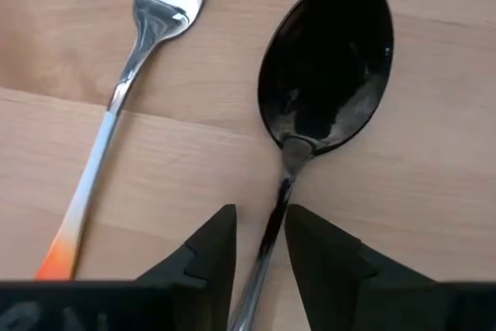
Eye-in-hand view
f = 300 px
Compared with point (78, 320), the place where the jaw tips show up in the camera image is higher.
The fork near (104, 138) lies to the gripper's left.
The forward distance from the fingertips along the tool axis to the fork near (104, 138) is 9 millimetres.
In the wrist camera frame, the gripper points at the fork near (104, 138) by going up.
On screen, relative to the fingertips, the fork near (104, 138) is higher.
